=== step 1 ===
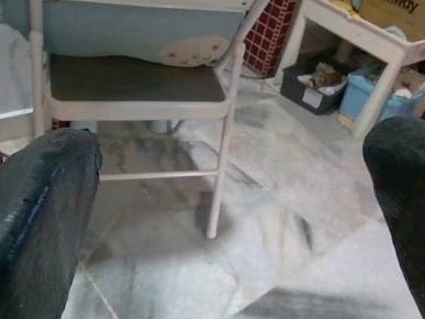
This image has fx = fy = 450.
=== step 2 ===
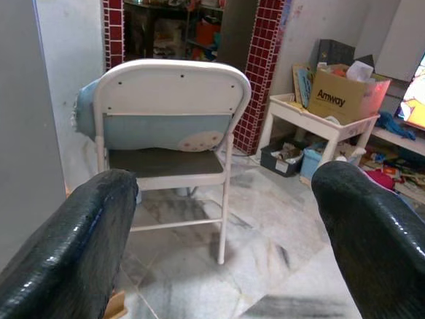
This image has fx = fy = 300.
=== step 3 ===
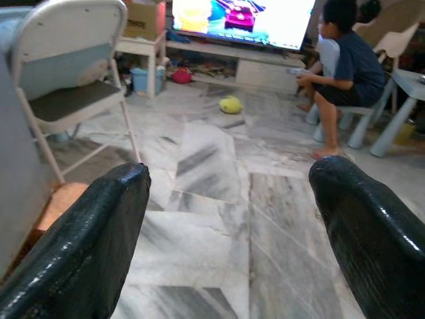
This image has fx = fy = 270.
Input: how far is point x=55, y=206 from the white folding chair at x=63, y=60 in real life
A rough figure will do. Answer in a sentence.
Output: The real-world distance between the white folding chair at x=63, y=60 and point x=55, y=206 is approximately 48 centimeters.
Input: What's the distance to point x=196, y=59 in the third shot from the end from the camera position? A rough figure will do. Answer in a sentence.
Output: Looking through the camera, point x=196, y=59 in the third shot from the end is about 98 centimeters away.
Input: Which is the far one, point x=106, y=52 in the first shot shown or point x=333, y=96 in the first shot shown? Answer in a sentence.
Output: Seen from the camera, of point x=106, y=52 in the first shot shown and point x=333, y=96 in the first shot shown the further one is point x=333, y=96 in the first shot shown.
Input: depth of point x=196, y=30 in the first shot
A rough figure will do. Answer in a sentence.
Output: The z-distance from the camera to point x=196, y=30 in the first shot is 89 centimeters.
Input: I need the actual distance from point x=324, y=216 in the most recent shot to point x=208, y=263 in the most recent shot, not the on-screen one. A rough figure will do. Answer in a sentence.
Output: Measured in 3D, the distance from point x=324, y=216 in the most recent shot to point x=208, y=263 in the most recent shot is 96 centimeters.
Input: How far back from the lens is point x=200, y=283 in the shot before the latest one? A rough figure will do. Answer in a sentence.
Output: The camera depth at point x=200, y=283 in the shot before the latest one is 104 centimeters.
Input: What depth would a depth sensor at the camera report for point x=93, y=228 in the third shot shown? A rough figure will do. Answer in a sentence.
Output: From where the picture was taken, point x=93, y=228 in the third shot shown is about 6 centimeters away.
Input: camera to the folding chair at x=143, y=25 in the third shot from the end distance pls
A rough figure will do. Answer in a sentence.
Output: The camera is separated from the folding chair at x=143, y=25 in the third shot from the end by 85 centimeters.
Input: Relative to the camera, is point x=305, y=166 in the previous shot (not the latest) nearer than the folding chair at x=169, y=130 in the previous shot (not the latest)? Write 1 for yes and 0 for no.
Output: 0
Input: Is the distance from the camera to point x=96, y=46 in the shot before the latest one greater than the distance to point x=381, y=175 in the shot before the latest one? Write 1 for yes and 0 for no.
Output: 0
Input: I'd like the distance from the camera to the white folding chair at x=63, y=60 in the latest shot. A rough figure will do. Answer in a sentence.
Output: The white folding chair at x=63, y=60 in the latest shot appears at a camera distance of 88 centimeters.
